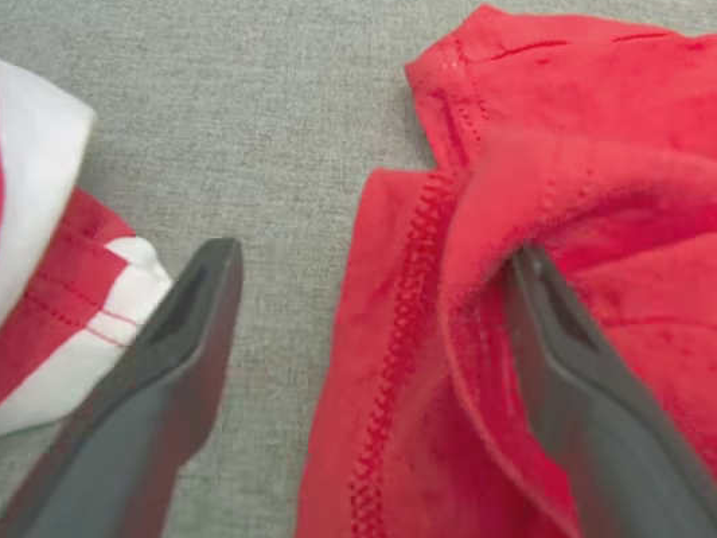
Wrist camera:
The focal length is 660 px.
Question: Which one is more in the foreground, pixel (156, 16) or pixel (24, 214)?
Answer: Pixel (24, 214).

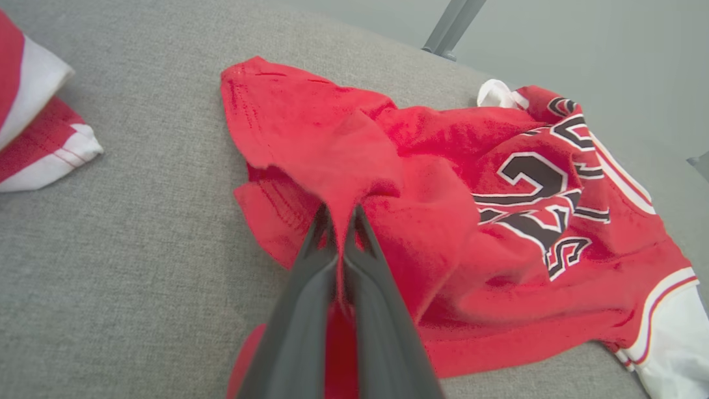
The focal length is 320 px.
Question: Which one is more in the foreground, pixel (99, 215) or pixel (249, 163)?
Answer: Pixel (99, 215).

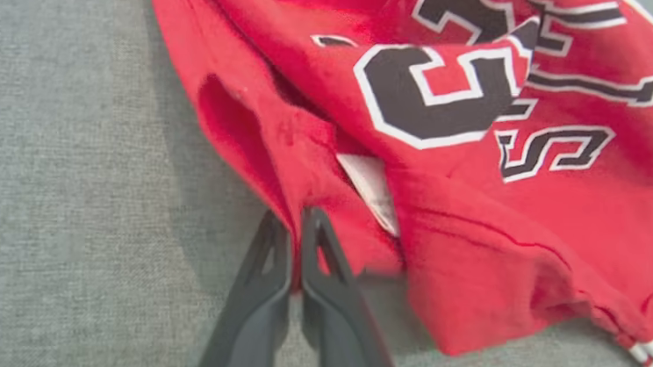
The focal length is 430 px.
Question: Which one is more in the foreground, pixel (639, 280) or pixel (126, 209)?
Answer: Pixel (126, 209).

